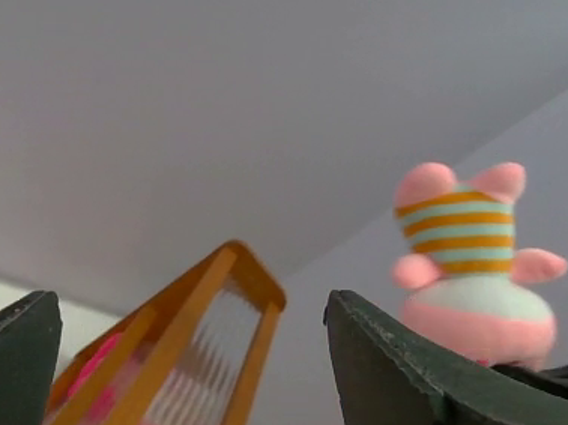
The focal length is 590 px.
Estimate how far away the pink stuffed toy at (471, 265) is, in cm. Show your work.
Actual size ≈ 12.9 cm
Opposite edges: (395, 265), (567, 265)
Apparent size = 567 − 395 = 172 px
Depth = focal length × actual size / apparent size = 590 × 12.9 / 172 = 44.2 cm
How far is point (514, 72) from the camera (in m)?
0.803
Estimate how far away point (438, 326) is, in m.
0.441
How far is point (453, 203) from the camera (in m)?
0.460
